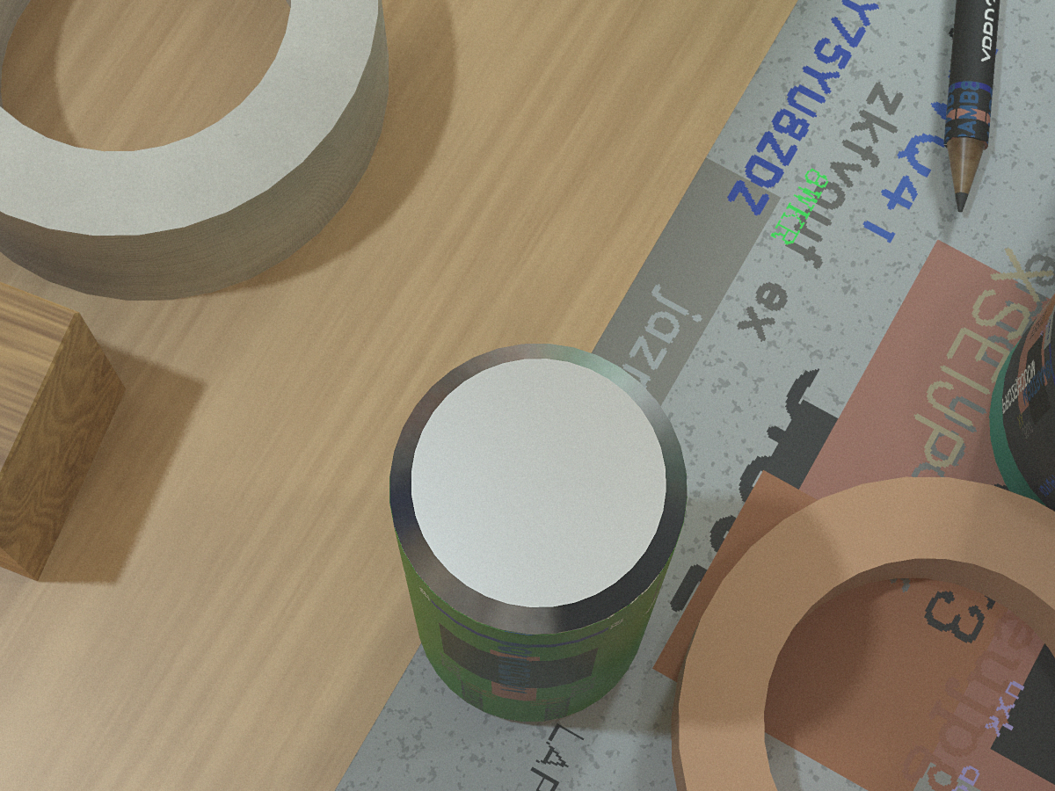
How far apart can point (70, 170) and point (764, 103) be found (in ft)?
0.562

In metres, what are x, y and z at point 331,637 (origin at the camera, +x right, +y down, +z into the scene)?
(-0.045, 0.056, 0.532)

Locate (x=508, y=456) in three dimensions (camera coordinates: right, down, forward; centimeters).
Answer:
(-0.3, 1.1, 40.6)

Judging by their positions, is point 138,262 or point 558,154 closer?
point 138,262

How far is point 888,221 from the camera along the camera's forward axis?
0.560m

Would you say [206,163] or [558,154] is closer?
[206,163]

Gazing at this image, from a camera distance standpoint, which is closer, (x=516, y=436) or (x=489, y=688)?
(x=516, y=436)

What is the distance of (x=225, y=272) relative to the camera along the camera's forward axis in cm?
54.4

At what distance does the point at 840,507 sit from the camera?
51.7cm

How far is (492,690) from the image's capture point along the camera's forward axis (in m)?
0.482

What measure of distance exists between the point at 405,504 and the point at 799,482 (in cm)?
16.3

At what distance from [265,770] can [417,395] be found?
0.095 metres

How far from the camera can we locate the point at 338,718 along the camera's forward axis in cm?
52.8

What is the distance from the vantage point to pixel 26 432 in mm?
483

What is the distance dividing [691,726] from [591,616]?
4.35 inches

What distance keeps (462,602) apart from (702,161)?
0.195m

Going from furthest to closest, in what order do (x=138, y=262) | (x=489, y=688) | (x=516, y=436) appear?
(x=138, y=262) → (x=489, y=688) → (x=516, y=436)

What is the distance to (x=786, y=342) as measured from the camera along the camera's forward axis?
1.812 feet

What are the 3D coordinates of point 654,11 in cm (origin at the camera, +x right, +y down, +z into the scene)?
(3.2, -9.6, 57.4)

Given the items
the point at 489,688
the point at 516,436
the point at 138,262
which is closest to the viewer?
the point at 516,436

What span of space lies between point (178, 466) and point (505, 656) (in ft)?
0.461

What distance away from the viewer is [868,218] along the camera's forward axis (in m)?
0.561

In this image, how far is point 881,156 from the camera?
56.5 centimetres
